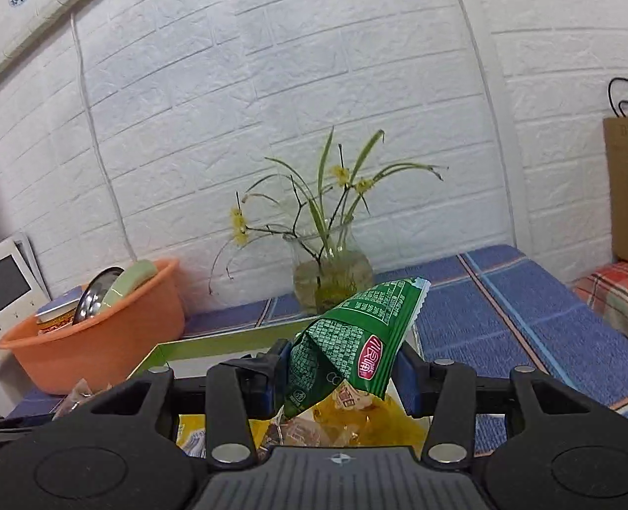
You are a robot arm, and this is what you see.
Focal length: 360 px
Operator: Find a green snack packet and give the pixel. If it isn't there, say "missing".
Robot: (358, 339)
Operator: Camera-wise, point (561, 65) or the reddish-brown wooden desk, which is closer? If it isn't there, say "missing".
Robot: missing
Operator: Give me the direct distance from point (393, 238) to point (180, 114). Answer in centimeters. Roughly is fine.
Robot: about 40 centimeters
